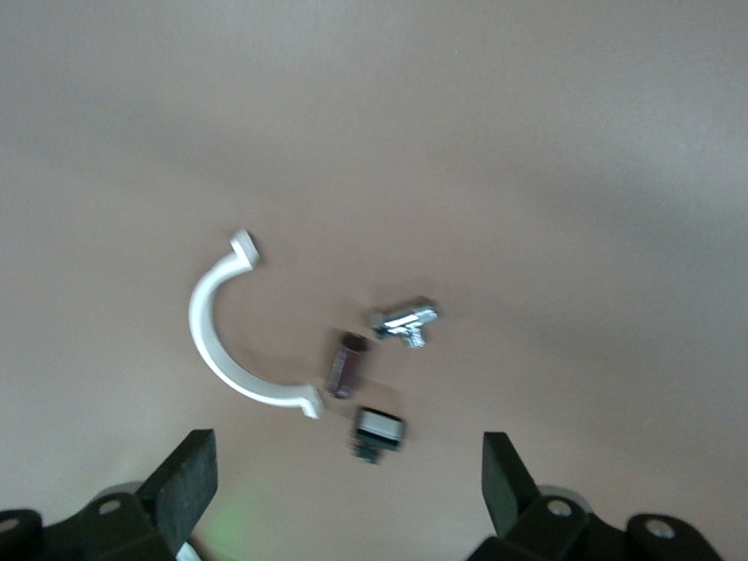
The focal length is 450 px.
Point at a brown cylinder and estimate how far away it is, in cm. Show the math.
Pixel: (354, 345)
Endpoints: (336, 396), (357, 334)
Apparent span = √((357 - 336)² + (396 - 334)²) = 65 px
Physical span ≈ 6.5 cm
Distance = focal length · physical span / apparent span = 450 · 6.5 / 65 = 45.0 cm
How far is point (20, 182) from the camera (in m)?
0.43
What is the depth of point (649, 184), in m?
0.36
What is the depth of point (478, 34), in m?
0.33
